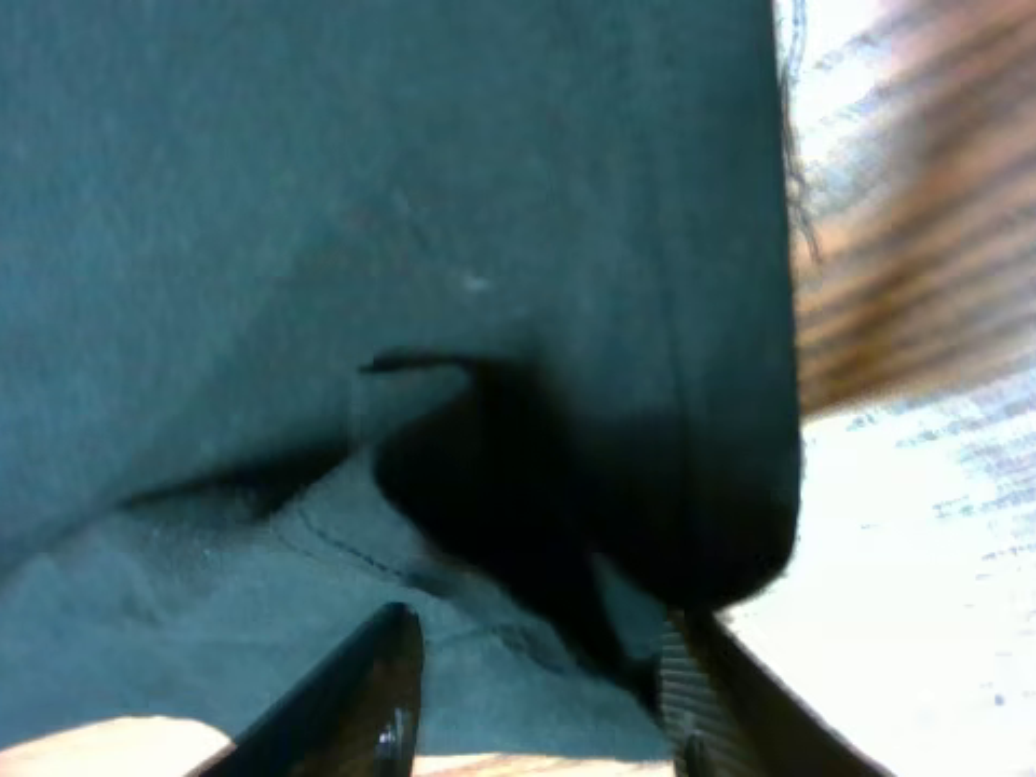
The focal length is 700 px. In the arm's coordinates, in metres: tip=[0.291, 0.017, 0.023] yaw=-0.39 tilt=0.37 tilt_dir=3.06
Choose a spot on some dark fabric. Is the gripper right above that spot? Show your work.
Dark fabric: pixel (208, 197)
Spot straight below the gripper: (596, 516)
Gap right in the image ≈ -0.066 m
Gap up in the image ≈ 0.047 m
Image right, in the arm's axes = (cos(yaw), sin(yaw)) = (cos(-0.39), sin(-0.39)) = (0.925, -0.380)
Image up, in the arm's axes = (-sin(yaw), cos(yaw)) = (0.380, 0.925)
Move = gap right × image right + gap up × image up = -0.066 × (0.925, -0.380) + 0.047 × (0.380, 0.925) = (-0.043, 0.069) m
Goal = tip + move = (0.291, 0.017) + (-0.043, 0.069) = (0.248, 0.086) m
Distance to move = √((-0.043)² + 0.069²) = 0.081 m
Lined up (within 0.02 m)? 0.081 ≥ 0.02, so no
